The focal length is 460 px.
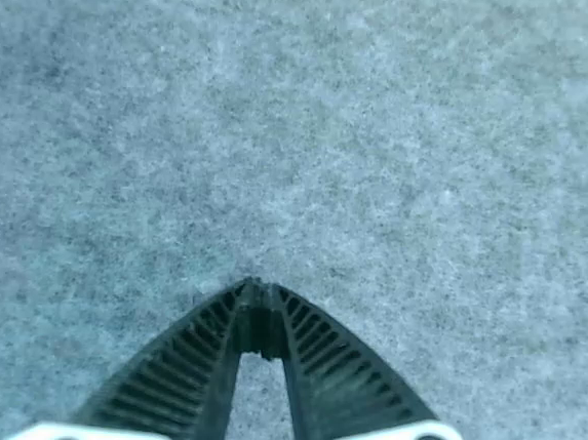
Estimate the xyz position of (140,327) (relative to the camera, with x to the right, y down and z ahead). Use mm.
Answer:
(-46, 32, 140)

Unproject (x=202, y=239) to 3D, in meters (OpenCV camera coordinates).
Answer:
(-0.028, 0.006, 0.143)

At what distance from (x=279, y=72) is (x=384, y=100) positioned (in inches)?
1.38

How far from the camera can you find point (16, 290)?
0.502 ft

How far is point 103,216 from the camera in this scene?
0.471 feet

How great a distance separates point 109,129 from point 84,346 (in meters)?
0.07

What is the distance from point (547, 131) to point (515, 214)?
0.03 metres

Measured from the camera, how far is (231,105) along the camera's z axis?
0.485 ft

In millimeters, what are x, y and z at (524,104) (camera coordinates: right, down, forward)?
(75, -38, 151)

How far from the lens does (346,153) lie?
0.15 meters

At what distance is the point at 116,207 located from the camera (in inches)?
5.66

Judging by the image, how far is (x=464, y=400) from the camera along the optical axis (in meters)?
0.14

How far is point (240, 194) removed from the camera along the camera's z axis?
0.14 m

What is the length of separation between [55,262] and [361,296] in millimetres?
102

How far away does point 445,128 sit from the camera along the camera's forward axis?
149mm

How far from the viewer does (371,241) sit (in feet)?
0.47

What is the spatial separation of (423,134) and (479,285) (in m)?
0.05

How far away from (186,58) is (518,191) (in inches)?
4.48
